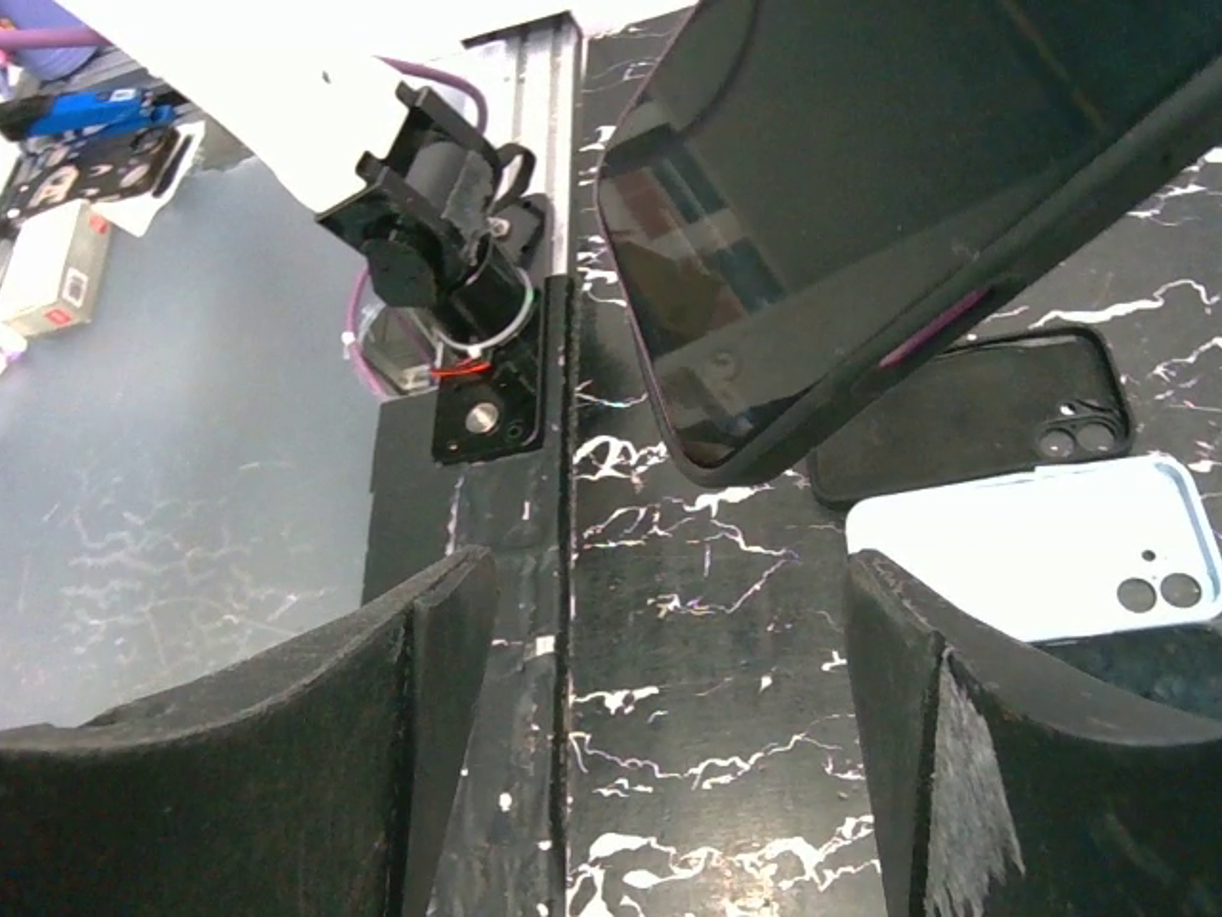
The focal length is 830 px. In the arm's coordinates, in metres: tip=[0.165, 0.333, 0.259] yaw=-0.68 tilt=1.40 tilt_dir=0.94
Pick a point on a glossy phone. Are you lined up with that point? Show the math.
Glossy phone: at (871, 153)
Where the gripper would land if lowered vertically: (839, 780)
Offset right in the image: about 0.045 m
Offset up in the image: about 0.026 m
Image right, in the arm's axes = (cos(yaw), sin(yaw)) = (cos(-0.68), sin(-0.68)) = (0.778, -0.629)
Image up, in the arm's axes = (-sin(yaw), cos(yaw)) = (0.629, 0.778)
Move = offset right * image right + offset up * image up = 0.045 * (0.778, -0.629) + 0.026 * (0.629, 0.778) = (0.051, -0.008) m
Target = tip + move = (0.165, 0.333) + (0.051, -0.008) = (0.216, 0.325) m
Distance to move = sqrt(0.051^2 + (-0.008)^2) = 0.052 m
Lined up (within 0.02 m)? 0.052 >= 0.02, so no
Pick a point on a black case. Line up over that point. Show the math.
Black case: at (967, 425)
Where the gripper would land if lowered vertically: (839, 780)
Offset right in the image: about 0.077 m
Offset up in the image: about 0.159 m
Image right, in the arm's axes = (cos(yaw), sin(yaw)) = (cos(-0.68), sin(-0.68)) = (0.778, -0.629)
Image up, in the arm's axes = (-sin(yaw), cos(yaw)) = (0.629, 0.778)
Move = offset right * image right + offset up * image up = 0.077 * (0.778, -0.629) + 0.159 * (0.629, 0.778) = (0.160, 0.075) m
Target = tip + move = (0.165, 0.333) + (0.160, 0.075) = (0.325, 0.408) m
Distance to move = sqrt(0.160^2 + 0.075^2) = 0.177 m
Lined up before moving (within 0.02 m)? 0.177 >= 0.02, so no
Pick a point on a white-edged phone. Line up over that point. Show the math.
White-edged phone: at (1062, 549)
Where the gripper would land if lowered vertically: (839, 780)
Offset right in the image: about 0.108 m
Offset up in the image: about 0.090 m
Image right, in the arm's axes = (cos(yaw), sin(yaw)) = (cos(-0.68), sin(-0.68)) = (0.778, -0.629)
Image up, in the arm's axes = (-sin(yaw), cos(yaw)) = (0.629, 0.778)
Move = offset right * image right + offset up * image up = 0.108 * (0.778, -0.629) + 0.090 * (0.629, 0.778) = (0.141, 0.002) m
Target = tip + move = (0.165, 0.333) + (0.141, 0.002) = (0.306, 0.335) m
Distance to move = sqrt(0.141^2 + 0.002^2) = 0.141 m
Lined up before moving (within 0.02 m)? 0.141 >= 0.02, so no
